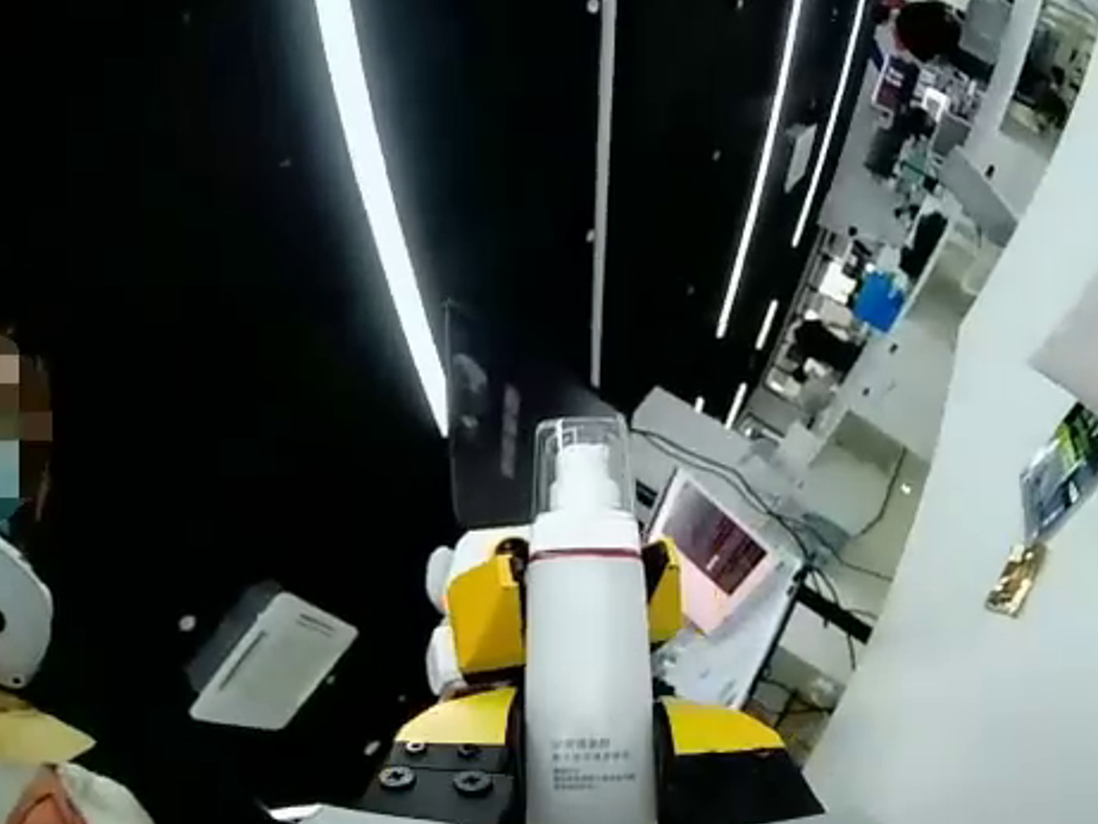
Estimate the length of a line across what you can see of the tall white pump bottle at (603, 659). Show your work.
Actual size ≈ 2.6 cm
Edges: (528, 661), (649, 658)
Apparent size = √((649 - 528)² + (661 - 658)²) = 121 px
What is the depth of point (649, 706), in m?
0.10
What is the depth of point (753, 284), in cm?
531.5
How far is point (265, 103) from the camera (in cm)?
116.8
